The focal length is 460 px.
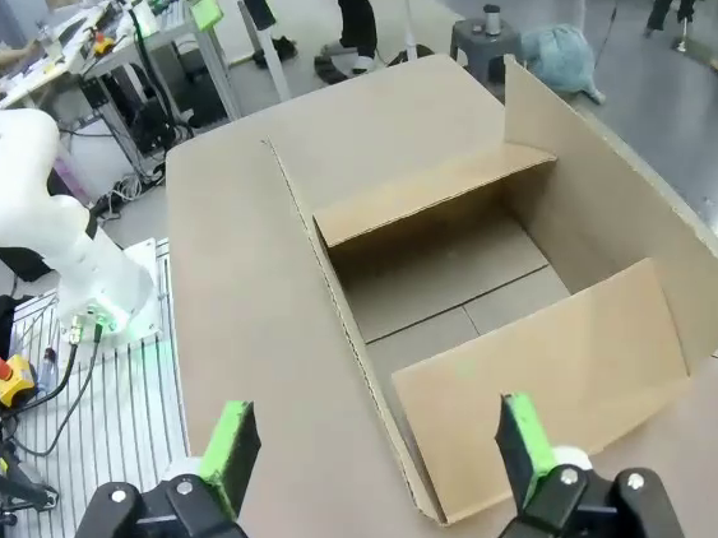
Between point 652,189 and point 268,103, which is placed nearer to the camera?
point 652,189

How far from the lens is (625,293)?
32.2cm

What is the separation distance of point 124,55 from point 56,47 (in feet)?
1.260

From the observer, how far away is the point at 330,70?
8.158 ft

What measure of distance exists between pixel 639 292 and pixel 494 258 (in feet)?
0.768

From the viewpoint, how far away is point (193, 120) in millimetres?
2065

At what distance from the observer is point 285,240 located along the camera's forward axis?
630mm

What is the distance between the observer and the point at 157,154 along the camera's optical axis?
2.086 meters

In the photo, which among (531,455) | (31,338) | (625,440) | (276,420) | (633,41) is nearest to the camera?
(531,455)

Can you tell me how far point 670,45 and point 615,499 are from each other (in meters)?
3.169

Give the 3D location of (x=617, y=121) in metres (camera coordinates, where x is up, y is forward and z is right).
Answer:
(0.686, 1.835, 1.209)

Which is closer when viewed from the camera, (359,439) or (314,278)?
(359,439)

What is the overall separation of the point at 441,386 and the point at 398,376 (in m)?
0.032

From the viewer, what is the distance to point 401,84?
81.1 cm

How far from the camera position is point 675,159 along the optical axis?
1631 millimetres

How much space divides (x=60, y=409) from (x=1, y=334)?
1.158 feet

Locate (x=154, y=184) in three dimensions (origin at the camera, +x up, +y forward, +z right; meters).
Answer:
(0.439, 2.189, -1.052)

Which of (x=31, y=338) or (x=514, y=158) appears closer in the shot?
(x=514, y=158)

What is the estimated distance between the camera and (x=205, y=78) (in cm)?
223.3

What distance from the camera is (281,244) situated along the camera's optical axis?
2.058ft

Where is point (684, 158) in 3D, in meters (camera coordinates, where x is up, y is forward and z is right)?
(0.485, 1.627, 1.432)

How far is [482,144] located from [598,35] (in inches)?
96.24

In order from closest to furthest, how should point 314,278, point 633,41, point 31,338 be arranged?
point 314,278
point 31,338
point 633,41
